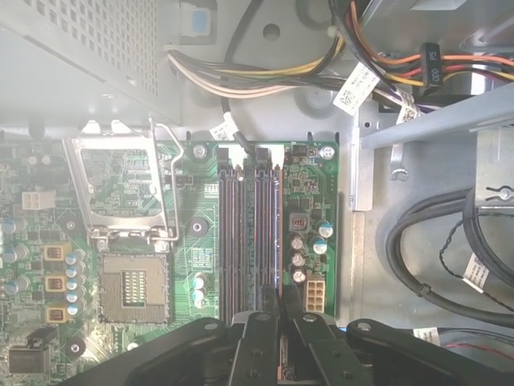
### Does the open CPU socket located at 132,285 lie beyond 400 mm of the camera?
No

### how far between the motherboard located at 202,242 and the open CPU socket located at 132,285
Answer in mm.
49

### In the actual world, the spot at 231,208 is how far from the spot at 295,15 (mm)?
119

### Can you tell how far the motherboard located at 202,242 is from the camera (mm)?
185

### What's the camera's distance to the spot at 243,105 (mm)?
188

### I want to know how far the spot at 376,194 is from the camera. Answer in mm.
196

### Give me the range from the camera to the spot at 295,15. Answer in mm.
185

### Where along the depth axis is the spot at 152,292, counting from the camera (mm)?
186

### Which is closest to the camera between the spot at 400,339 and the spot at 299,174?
spot at 400,339

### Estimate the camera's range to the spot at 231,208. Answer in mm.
175

